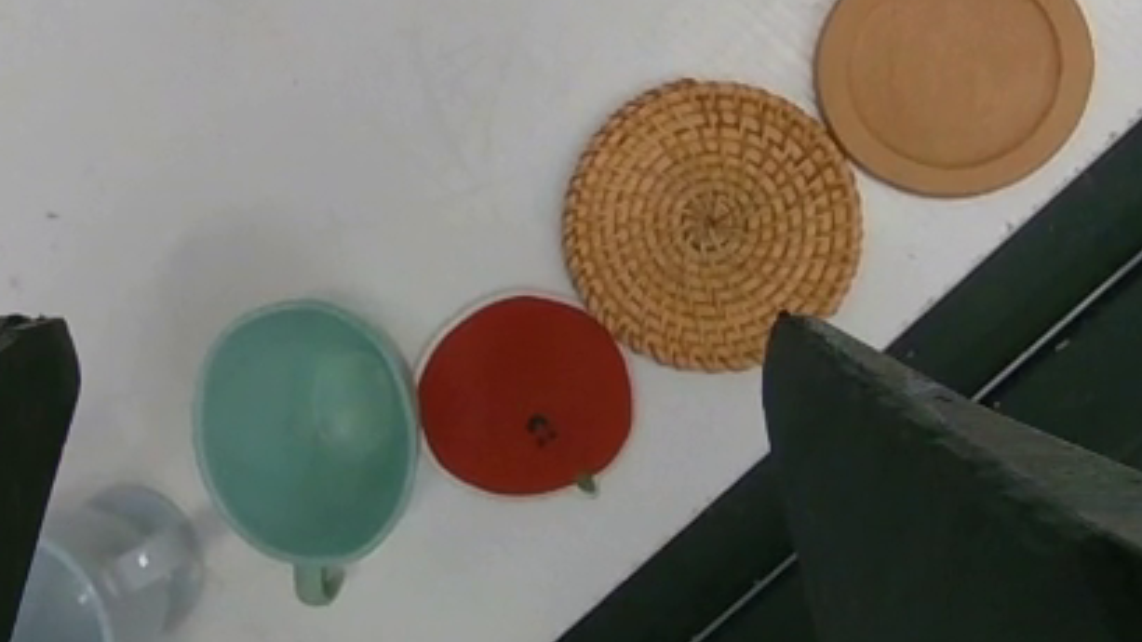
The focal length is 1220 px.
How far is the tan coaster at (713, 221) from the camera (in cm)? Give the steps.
Actual size ≈ 10.6 cm
Edges: (565, 226), (861, 226)
Size in the image = 861 - 565 = 296 px
Distance = focal length × actual size / size in the image = 1220 × 10.6 / 296 = 43.7 cm
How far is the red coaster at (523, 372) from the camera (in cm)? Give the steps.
Actual size ≈ 8.2 cm
Edges: (420, 396), (629, 396)
Size in the image = 629 - 420 = 209 px
Distance = focal length × actual size / size in the image = 1220 × 8.2 / 209 = 47.9 cm
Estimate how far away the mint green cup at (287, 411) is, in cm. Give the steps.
Actual size ≈ 9.3 cm
Edges: (218, 339), (394, 522)
Size in the image = √((394 - 218)² + (522 - 339)²) = 254 px
Distance = focal length × actual size / size in the image = 1220 × 9.3 / 254 = 44.7 cm
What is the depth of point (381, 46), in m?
0.48
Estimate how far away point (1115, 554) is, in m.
0.07
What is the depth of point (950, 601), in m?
0.10
